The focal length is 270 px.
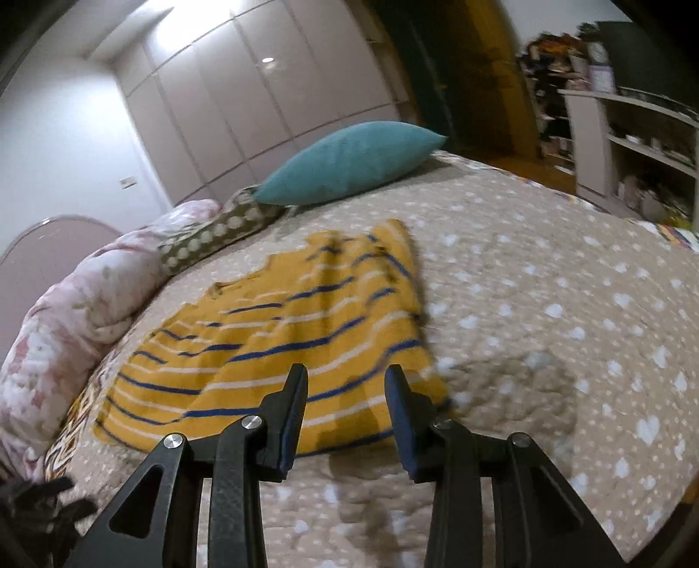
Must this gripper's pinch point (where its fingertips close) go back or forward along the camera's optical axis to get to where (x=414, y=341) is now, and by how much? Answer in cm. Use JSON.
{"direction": "forward", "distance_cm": 2.8}

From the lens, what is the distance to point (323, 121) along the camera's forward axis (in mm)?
1778

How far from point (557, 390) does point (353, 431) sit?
12.6 cm

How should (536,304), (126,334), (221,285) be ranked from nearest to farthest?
1. (536,304)
2. (221,285)
3. (126,334)

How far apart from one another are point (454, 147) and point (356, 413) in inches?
125.45

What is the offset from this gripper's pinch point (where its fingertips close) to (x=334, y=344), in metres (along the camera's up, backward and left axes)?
(0.005, -0.061, 0.008)

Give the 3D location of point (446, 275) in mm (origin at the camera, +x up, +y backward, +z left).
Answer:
(23, -233, -93)

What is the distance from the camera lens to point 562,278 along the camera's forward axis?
0.168 m

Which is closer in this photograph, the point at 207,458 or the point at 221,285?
the point at 207,458

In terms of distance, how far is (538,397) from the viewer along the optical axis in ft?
0.386

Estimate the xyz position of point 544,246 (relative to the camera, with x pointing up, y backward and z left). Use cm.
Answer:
(5.3, -20.5, -19.4)

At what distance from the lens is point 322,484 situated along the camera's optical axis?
0.435 ft

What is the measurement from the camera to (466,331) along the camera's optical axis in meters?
0.178

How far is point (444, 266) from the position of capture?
0.245 m

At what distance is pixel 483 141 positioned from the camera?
2.351 m

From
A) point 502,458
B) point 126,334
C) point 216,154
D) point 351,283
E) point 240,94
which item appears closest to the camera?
point 502,458

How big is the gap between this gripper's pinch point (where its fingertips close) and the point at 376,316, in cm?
6.1

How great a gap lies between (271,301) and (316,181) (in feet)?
1.222

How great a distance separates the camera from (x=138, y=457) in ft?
0.613

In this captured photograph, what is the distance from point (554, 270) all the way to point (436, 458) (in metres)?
0.205

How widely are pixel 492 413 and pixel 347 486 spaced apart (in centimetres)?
9.3

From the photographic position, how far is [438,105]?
2301 millimetres

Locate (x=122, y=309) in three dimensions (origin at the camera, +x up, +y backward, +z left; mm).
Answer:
(-25, -571, 633)

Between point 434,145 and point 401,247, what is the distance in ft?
1.104

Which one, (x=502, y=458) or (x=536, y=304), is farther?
(x=536, y=304)

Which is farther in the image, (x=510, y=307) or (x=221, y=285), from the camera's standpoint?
(x=221, y=285)

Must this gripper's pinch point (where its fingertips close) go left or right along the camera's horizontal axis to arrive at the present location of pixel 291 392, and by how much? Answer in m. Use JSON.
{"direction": "left", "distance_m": 0.021}
